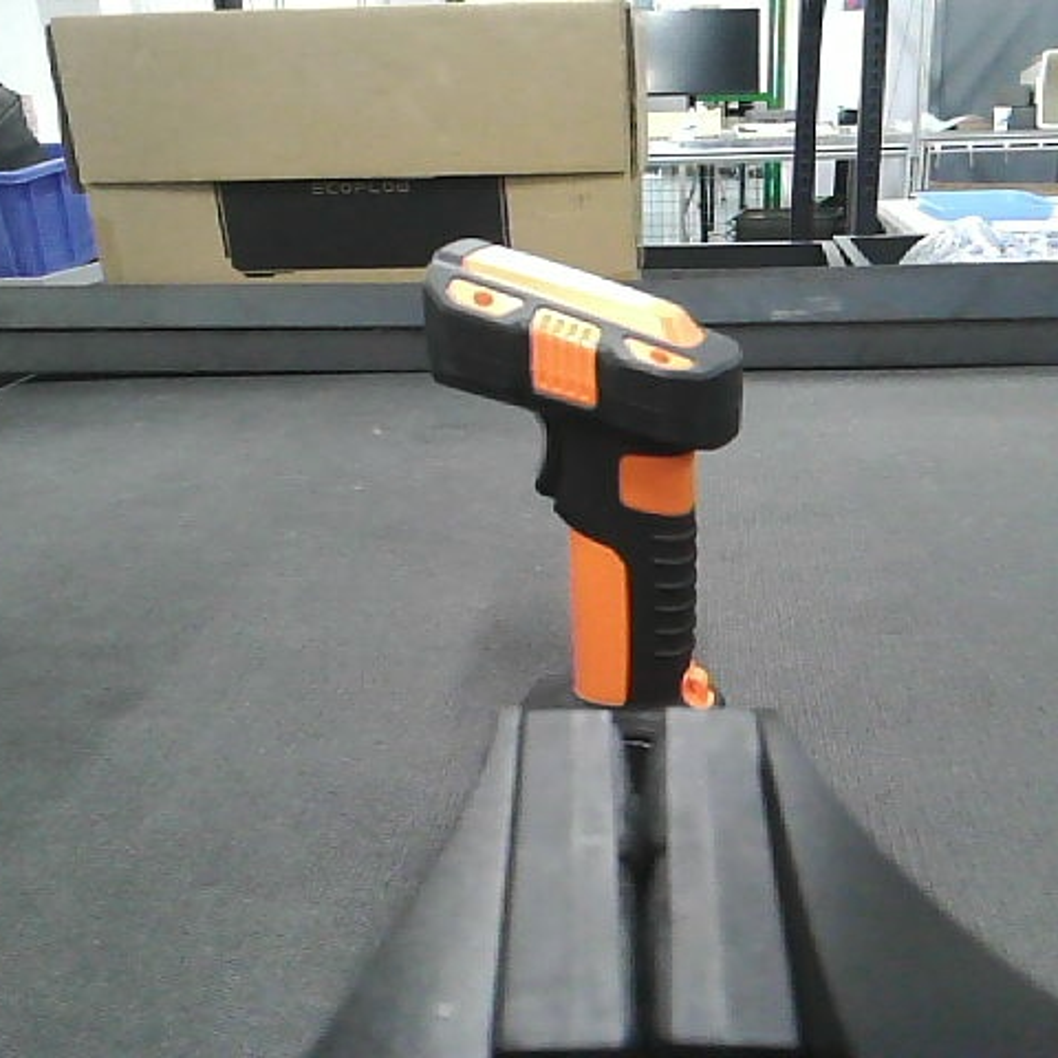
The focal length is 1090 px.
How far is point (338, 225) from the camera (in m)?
0.956
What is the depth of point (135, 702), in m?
0.457
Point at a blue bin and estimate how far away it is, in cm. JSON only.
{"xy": [16, 221], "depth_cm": 165.3}
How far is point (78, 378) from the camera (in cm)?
100.3
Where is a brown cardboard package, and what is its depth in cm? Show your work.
Pixel: (252, 144)
Opposite edges: (70, 146), (637, 138)
Apparent span = √((637 - 70)² + (146 - 138)²) = 567 px
True span ≈ 47.7 cm
Distance = focal length × true span / apparent span = 1090 × 47.7 / 567 = 91.7 cm
